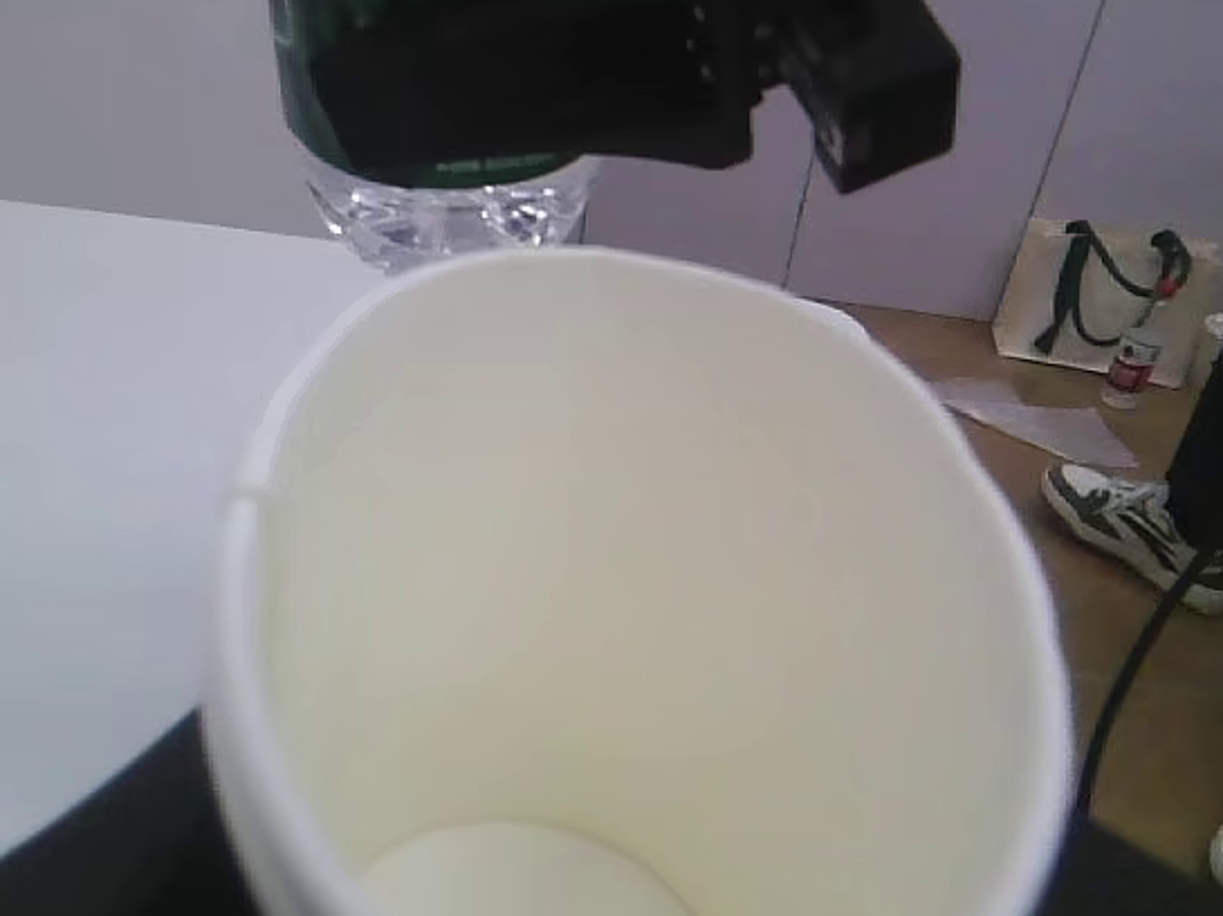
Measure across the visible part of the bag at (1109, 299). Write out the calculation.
Real size: about 24.6 cm
Endpoints: (1096, 371), (1122, 234)
Size in pixels = sqrt((1122 - 1096)^2 + (371 - 234)^2) = 139 px
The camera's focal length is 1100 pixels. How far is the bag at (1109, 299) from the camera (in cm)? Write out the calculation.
Distance from the camera = focal length * real size / size in pixels = 1100 * 24.6 / 139 = 194.7 cm
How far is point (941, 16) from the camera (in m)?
1.824
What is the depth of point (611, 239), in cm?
209.5
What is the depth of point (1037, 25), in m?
1.818
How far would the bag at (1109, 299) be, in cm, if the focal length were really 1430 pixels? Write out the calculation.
Distance from the camera = focal length * real size / size in pixels = 1430 * 24.6 / 139 = 253.1 cm
